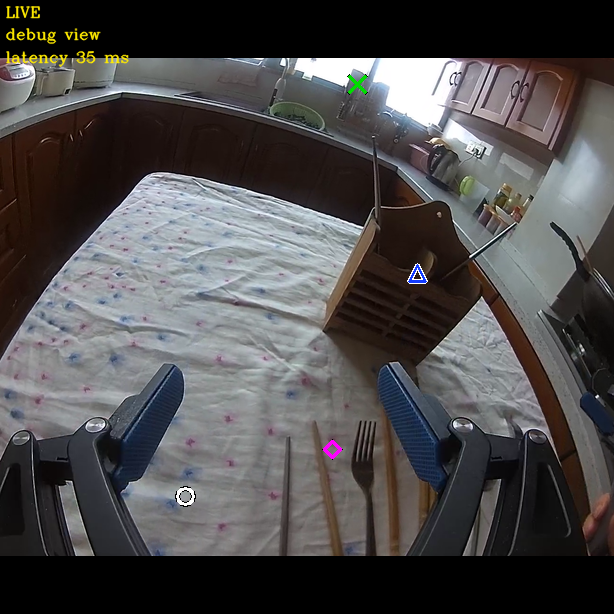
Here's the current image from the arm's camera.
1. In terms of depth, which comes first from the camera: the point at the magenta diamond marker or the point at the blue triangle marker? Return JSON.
{"result": "point at the magenta diamond marker"}
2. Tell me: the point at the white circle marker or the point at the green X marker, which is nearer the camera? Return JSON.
{"result": "point at the white circle marker"}
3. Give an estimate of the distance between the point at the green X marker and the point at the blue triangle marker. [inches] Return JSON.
{"result_in": 63.8}
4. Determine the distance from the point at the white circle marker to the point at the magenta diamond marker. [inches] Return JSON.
{"result_in": 5.2}
